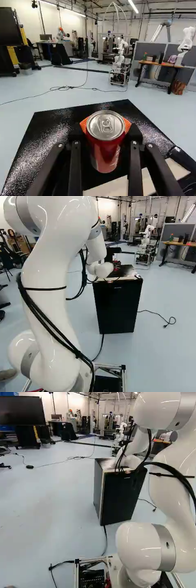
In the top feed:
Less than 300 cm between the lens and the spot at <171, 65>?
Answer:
yes
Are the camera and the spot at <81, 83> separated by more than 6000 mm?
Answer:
no
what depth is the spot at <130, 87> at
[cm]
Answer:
roughly 288.8 cm
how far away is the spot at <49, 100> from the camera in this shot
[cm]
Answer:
roughly 216.6 cm
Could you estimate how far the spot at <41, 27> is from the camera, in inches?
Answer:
roughly 238.8 in
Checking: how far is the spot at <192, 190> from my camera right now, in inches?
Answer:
roughly 7.7 in
